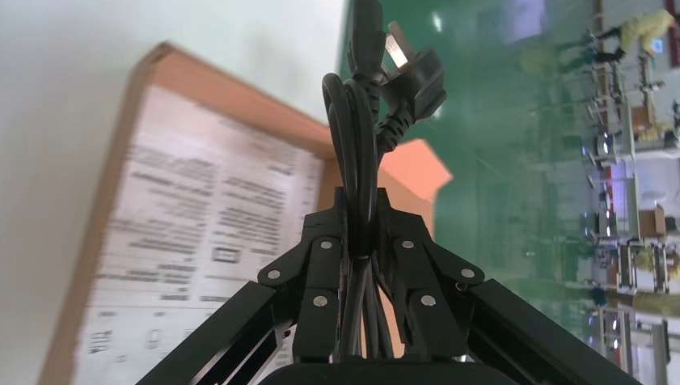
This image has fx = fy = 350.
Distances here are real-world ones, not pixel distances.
The distance of pixel (179,359) from pixel (441,354) is about 5.4 cm.
A straight line from pixel (59,322) to pixel (441,268) would be 19.5 cm long.
The distance from the camera to pixel (59,322) is 17.9 cm.
Between pixel (38,353) and pixel (320,298), the distance is 17.7 cm.
In this image, the depth of pixel (38,353) is roughly 17.3 cm.
